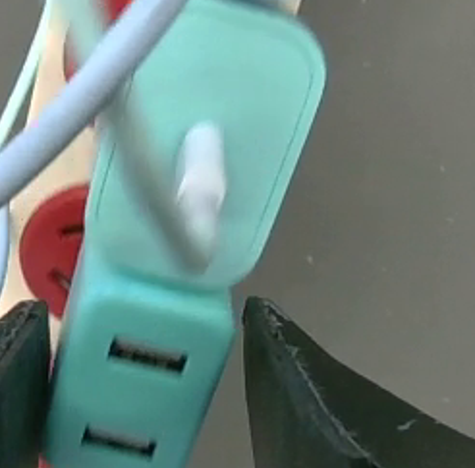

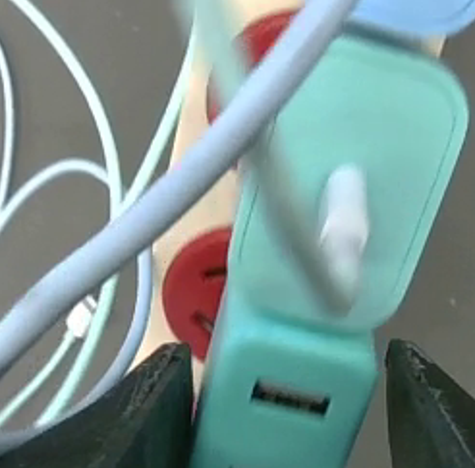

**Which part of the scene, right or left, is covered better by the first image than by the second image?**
right

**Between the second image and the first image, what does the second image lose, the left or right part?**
right

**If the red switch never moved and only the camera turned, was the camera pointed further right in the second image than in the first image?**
no

